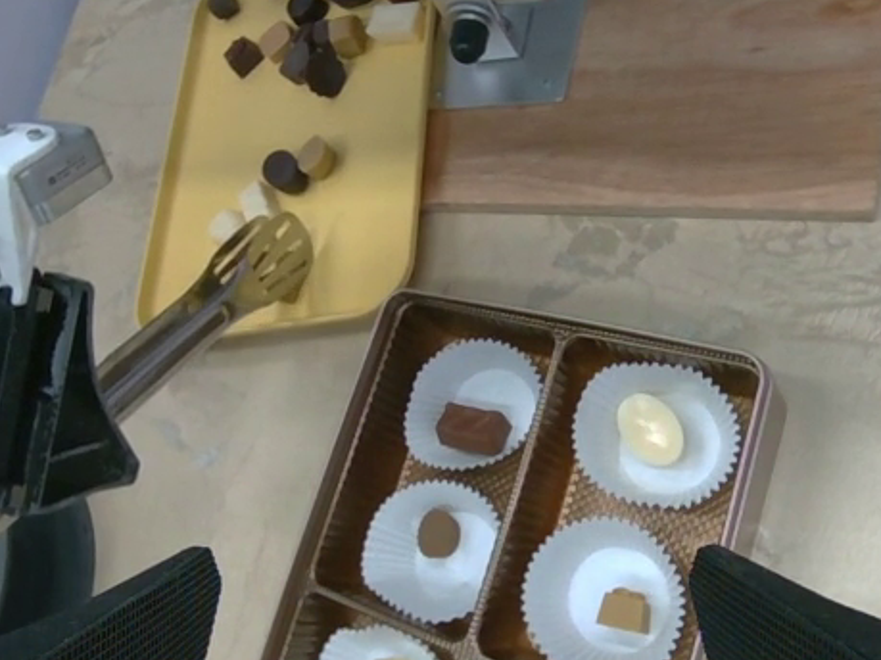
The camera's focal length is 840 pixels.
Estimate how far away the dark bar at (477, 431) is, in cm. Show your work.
Real size ≈ 3.8 cm
Edge pixels: (436, 424), (506, 436)
Apparent size = √((506 − 436)² + (436 − 424)²) = 71 px
Depth = focal length × real size / apparent size = 840 × 3.8 / 71 = 45.0 cm
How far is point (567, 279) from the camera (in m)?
0.46
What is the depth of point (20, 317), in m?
0.32
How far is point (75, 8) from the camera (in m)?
0.80
